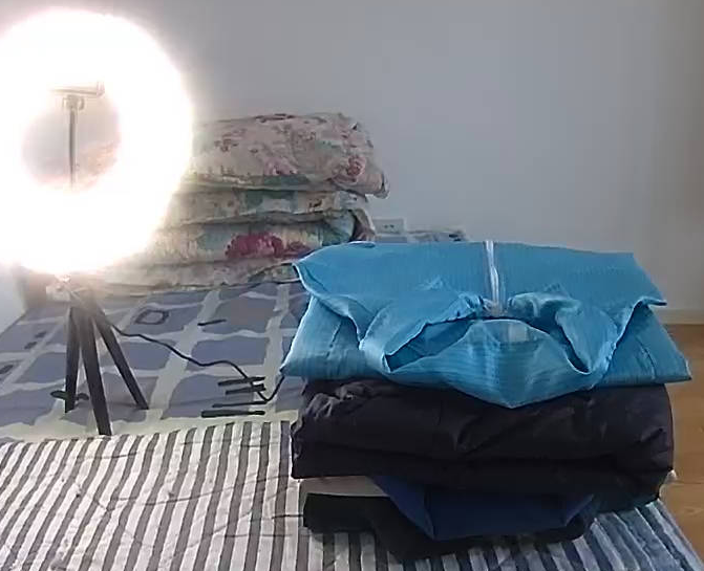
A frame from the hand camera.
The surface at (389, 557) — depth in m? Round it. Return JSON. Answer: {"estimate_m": 0.5}
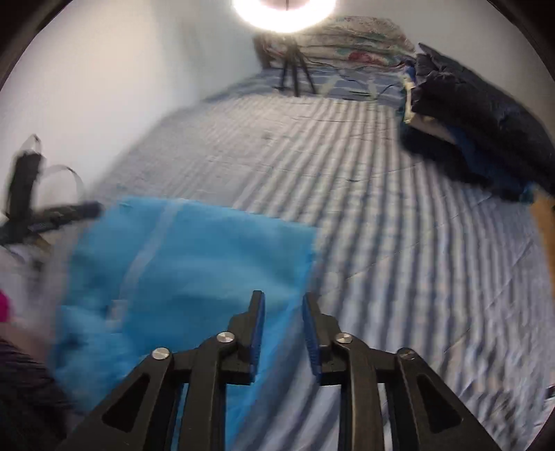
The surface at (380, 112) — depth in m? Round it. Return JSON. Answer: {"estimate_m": 0.4}
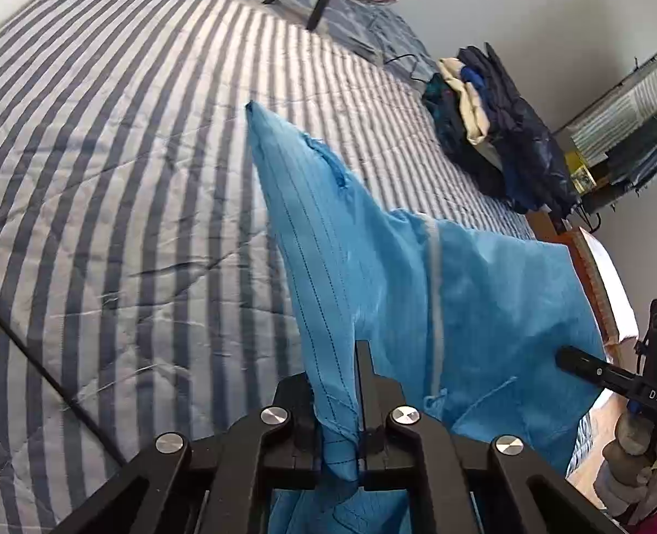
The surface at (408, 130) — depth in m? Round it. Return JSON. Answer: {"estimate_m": 0.5}
